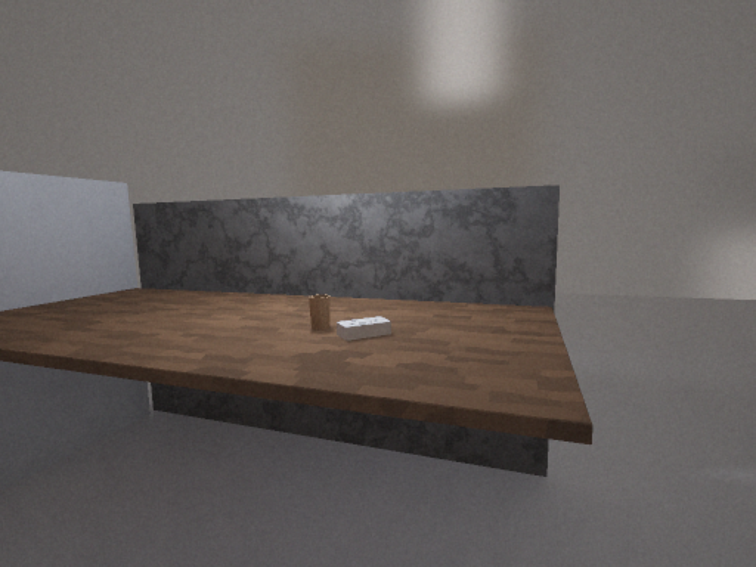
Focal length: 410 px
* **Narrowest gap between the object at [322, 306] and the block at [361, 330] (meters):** 0.062
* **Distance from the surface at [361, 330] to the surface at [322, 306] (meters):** 0.137
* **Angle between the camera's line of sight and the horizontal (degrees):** 8
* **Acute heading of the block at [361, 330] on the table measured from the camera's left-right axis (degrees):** 26
